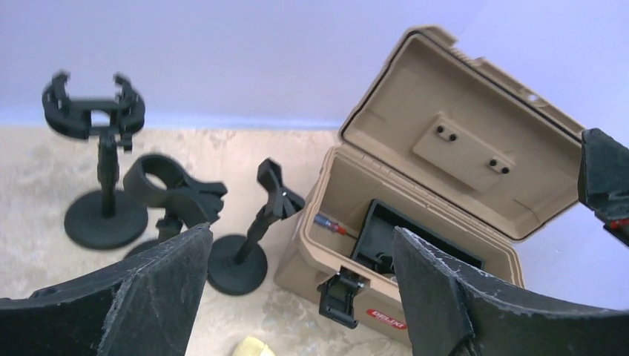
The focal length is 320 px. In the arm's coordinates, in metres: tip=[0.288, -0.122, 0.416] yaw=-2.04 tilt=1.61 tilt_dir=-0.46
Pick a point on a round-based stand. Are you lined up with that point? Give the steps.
Round-based stand: at (234, 278)
Where the gripper would land if lowered straight down: below the image
Gap right in the image ≈ 0.032 m
Gap up in the image ≈ 0.161 m
Image right, in the arm's axes = (cos(yaw), sin(yaw)) = (cos(-2.04), sin(-2.04)) = (-0.452, -0.892)
Image up, in the arm's axes = (-sin(yaw), cos(yaw)) = (0.892, -0.452)
Move = gap right · image right + gap up · image up = 0.032 · (-0.452, -0.892) + 0.161 · (0.892, -0.452) = (0.129, -0.101) m
New position = tip + move = (0.288, -0.122) + (0.129, -0.101) = (0.417, -0.223) m
Distance to move = √(0.129² + (-0.101)²) = 0.164 m
Lined up (within 0.02 m)? 0.164 ≥ 0.02, so no
